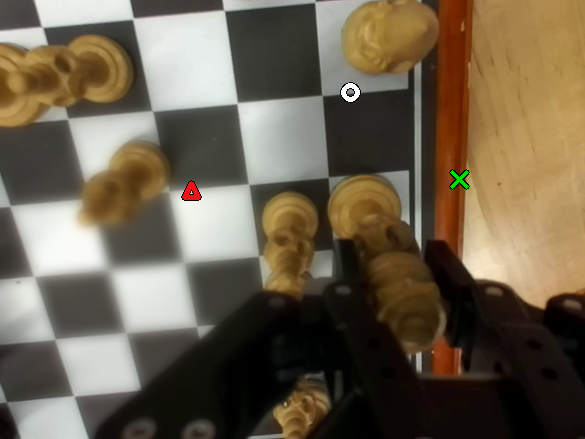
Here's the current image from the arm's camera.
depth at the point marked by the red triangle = 22.3cm
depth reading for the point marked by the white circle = 20.5cm
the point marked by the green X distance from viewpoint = 22.6cm
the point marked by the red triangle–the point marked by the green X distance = 13.6cm
